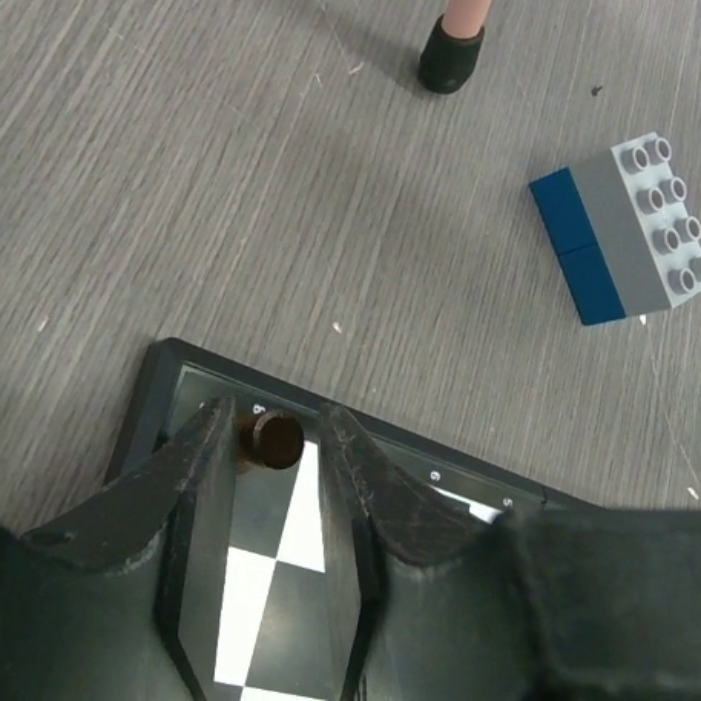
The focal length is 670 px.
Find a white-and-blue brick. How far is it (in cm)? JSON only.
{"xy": [622, 224], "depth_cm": 24.7}
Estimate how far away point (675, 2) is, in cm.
35.4
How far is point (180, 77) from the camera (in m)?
0.20
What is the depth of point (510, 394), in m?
0.25
